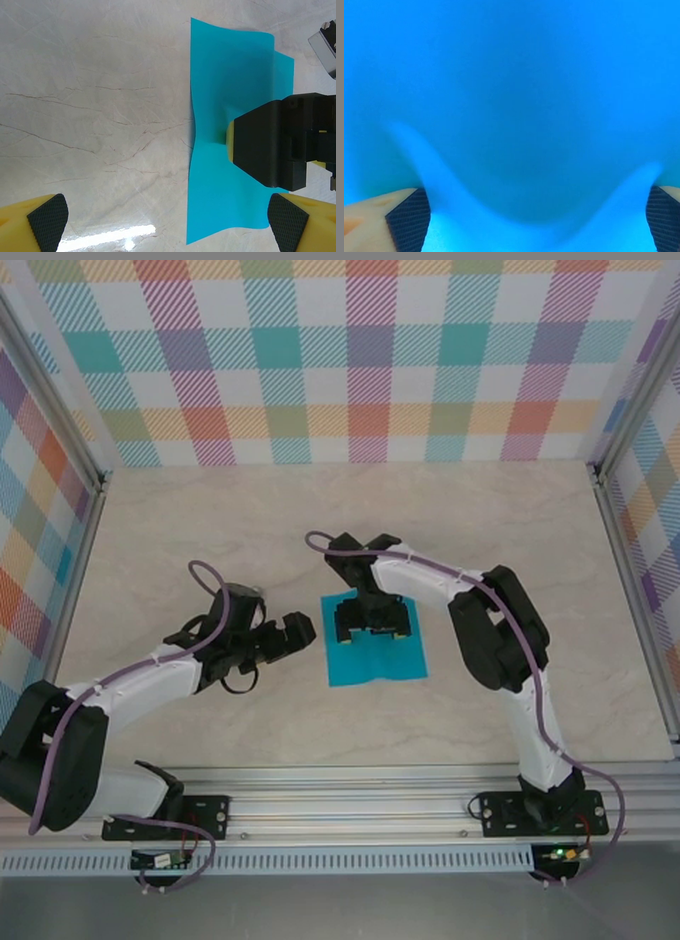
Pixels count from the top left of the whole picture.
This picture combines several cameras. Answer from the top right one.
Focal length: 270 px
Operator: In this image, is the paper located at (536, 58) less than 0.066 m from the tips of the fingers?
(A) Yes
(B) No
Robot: (A)
